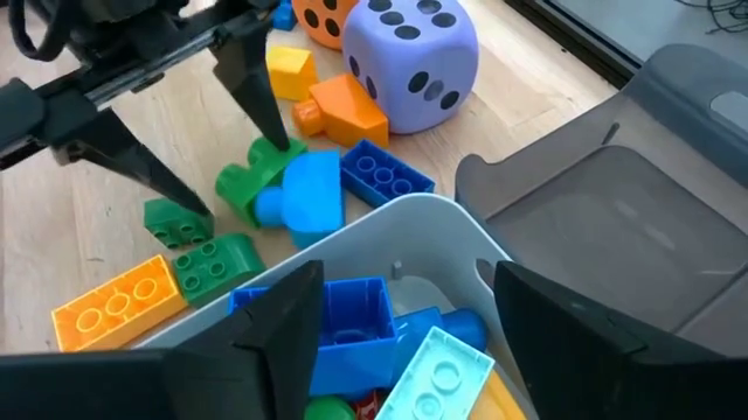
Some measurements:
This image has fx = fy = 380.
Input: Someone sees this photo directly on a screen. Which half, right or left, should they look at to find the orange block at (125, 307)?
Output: Left.
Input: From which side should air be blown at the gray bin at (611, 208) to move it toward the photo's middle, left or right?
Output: Right.
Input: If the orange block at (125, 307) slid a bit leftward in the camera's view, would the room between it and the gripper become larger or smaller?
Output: Larger.
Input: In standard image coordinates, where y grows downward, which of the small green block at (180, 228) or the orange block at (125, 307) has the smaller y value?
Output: The small green block.
